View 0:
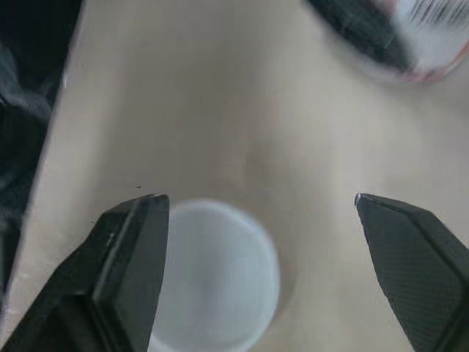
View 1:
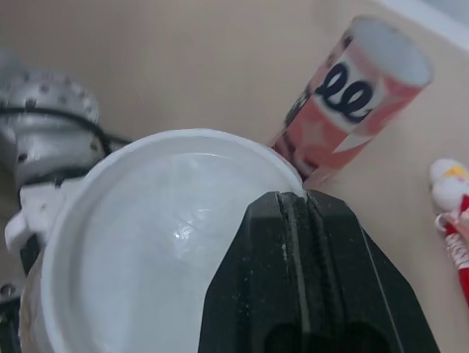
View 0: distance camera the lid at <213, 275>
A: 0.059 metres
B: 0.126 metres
B
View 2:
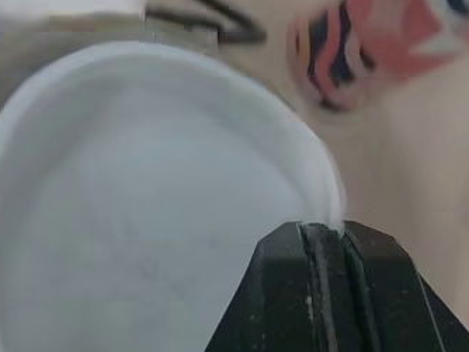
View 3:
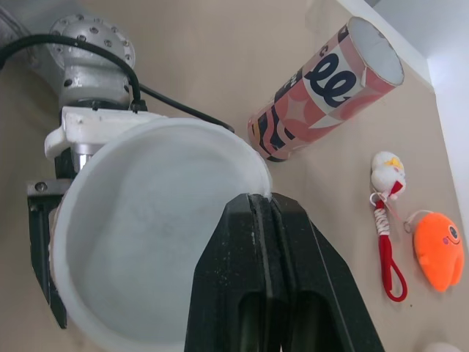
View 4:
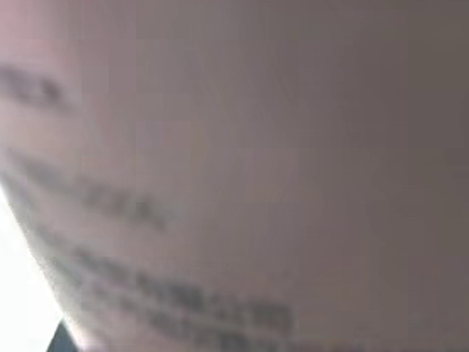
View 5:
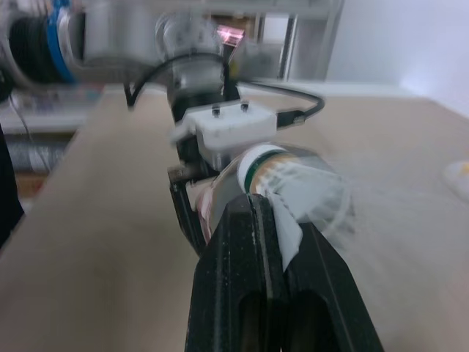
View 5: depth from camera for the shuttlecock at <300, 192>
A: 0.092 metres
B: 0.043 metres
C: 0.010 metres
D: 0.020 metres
A
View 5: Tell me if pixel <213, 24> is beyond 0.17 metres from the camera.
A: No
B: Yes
B
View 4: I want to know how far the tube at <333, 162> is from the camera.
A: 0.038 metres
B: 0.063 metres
A
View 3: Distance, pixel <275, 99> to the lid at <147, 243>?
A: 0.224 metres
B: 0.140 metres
A
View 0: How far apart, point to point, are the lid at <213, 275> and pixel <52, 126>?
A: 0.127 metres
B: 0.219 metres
A
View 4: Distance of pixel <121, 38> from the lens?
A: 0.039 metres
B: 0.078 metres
A
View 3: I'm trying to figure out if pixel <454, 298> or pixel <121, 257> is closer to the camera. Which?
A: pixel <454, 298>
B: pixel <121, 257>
B
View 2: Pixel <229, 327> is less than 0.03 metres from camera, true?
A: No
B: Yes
A
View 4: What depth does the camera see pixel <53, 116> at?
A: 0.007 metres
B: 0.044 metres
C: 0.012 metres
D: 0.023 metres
B
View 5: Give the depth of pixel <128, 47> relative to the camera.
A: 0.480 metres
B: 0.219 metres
B
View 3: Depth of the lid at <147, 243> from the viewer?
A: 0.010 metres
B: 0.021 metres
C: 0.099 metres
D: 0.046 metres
C
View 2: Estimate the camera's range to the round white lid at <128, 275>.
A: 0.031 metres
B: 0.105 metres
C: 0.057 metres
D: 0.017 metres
B
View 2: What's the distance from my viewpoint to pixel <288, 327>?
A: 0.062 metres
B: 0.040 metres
A
